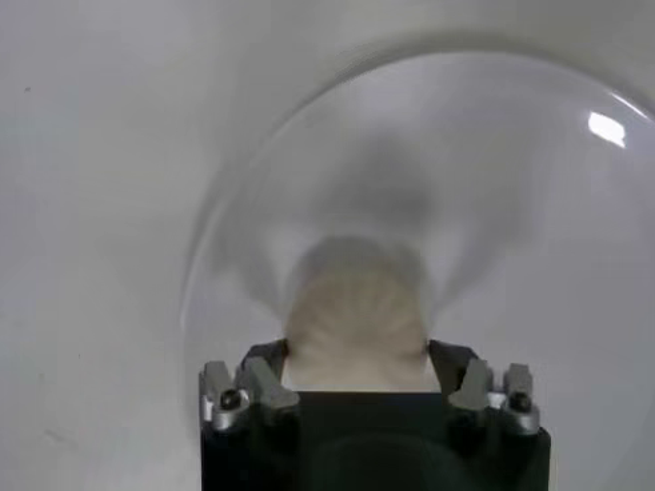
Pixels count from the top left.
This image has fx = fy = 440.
Can you estimate how far the baozi at pixel x=355, y=318 is from point x=395, y=163? Tell me briefly.

As the crow flies, point x=395, y=163 to the baozi at pixel x=355, y=318 is 8.8 centimetres.

how far is it point x=75, y=412 to point x=200, y=106
Tell me briefly.

The vector from point x=75, y=412 to point x=200, y=106 has a length of 19.2 centimetres.

the depth at the baozi at pixel x=355, y=318? Tell me briefly.

From the viewpoint of this photo, the baozi at pixel x=355, y=318 is 23.5 centimetres away.

How far is point x=470, y=166 to point x=471, y=344? Tell me briefly.

The estimated distance from point x=471, y=344 to point x=470, y=166 is 10.5 centimetres.

For this image, determine the depth of point x=471, y=344. Tell me briefly.

Seen from the camera, point x=471, y=344 lies at a depth of 25.7 centimetres.

Where along the depth axis is point x=470, y=166, counting from the camera? Tell me briefly.

Point x=470, y=166 sits 24.5 centimetres from the camera.

What's the distance to point x=75, y=412 from the camera position? Tell me briefly.

In camera coordinates, point x=75, y=412 has a depth of 25.6 centimetres.

How much distance lies between point x=192, y=172 and point x=430, y=23, point to point? Tell me briefly.

In the real scene, point x=192, y=172 and point x=430, y=23 are separated by 16.1 centimetres, point to point.

